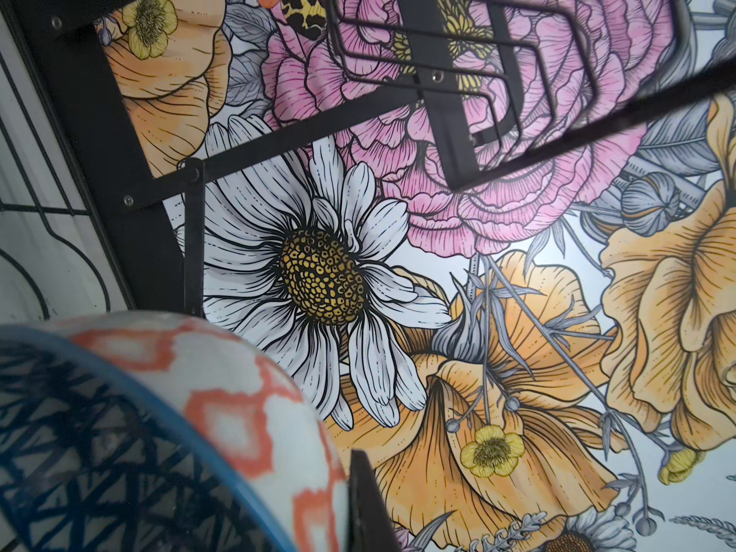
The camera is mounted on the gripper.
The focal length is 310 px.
1. Please tell me the depth of the point at (x=547, y=214) as seen from the camera. [inches] Leave out the unit.
12.4
2. Identify whichever of the point at (x=184, y=145) and the point at (x=117, y=168) lies farther from the camera.
point at (x=184, y=145)
3. the depth at the point at (x=258, y=307), in inches? Leave out the unit.
12.7
